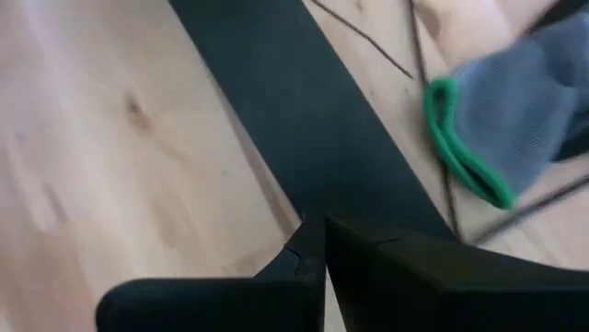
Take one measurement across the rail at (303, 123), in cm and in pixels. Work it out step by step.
Physical span ≈ 7.0 cm
Edges: (259, 152), (359, 89)
Span in the image = √((359 − 259)² + (152 − 89)²) = 118 px
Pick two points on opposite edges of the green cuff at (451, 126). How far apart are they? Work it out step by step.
Physical span ≈ 7.1 cm
Edges: (429, 85), (492, 203)
Span in the image = √((492 − 429)² + (203 − 85)²) = 134 px
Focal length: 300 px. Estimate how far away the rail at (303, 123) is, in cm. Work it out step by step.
Depth = focal length × physical span ÷ span in the image = 300 × 7.0 ÷ 118 = 17.8 cm
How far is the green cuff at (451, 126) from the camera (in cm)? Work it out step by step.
Depth = focal length × physical span ÷ span in the image = 300 × 7.1 ÷ 134 = 15.9 cm
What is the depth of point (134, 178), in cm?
18.2
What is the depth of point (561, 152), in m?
0.159
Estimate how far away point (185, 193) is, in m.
0.180
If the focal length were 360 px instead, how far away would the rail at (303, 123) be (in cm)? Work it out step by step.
Depth = focal length × physical span ÷ span in the image = 360 × 7.0 ÷ 118 = 21.4 cm
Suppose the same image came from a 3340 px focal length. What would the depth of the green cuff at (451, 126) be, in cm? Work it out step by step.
Depth = focal length × physical span ÷ span in the image = 3340 × 7.1 ÷ 134 = 177.0 cm
